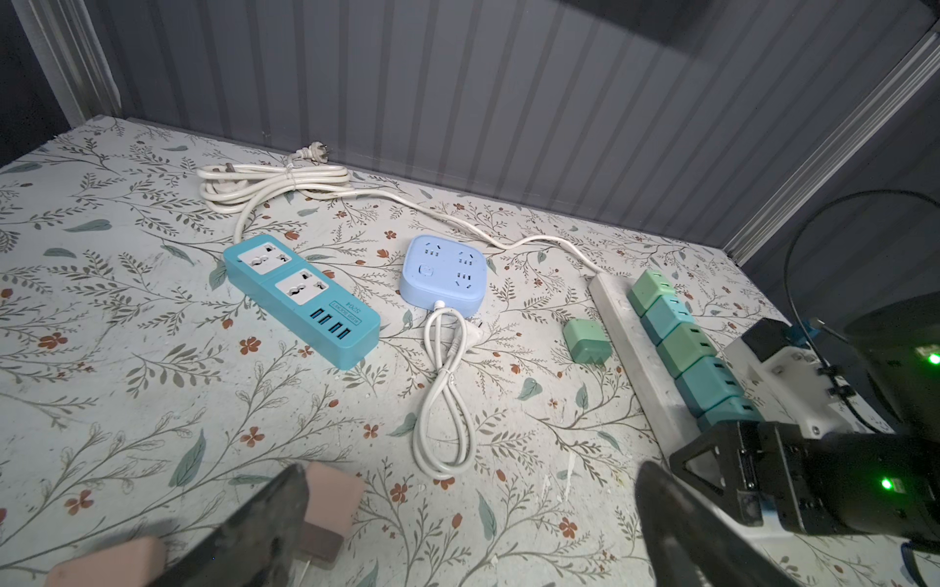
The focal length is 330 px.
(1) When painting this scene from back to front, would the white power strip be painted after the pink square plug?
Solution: no
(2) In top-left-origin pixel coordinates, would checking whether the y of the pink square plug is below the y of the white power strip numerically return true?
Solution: no
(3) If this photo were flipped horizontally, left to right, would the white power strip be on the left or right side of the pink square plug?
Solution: left
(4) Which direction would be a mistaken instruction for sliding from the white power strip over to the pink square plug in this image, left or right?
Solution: right
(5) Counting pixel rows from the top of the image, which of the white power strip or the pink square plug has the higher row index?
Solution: the pink square plug
